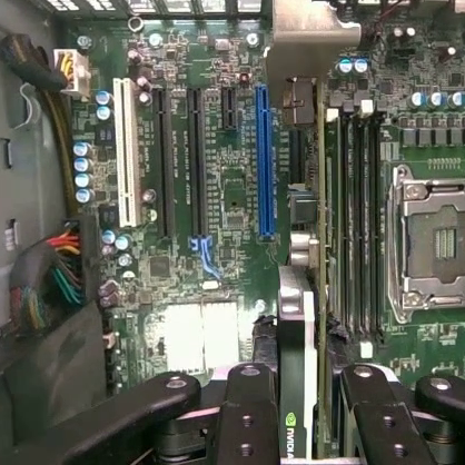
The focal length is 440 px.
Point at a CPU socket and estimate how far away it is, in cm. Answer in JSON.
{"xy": [442, 220], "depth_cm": 28.1}
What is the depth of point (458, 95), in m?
0.27
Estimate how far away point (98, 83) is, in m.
0.26
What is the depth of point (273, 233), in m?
0.27
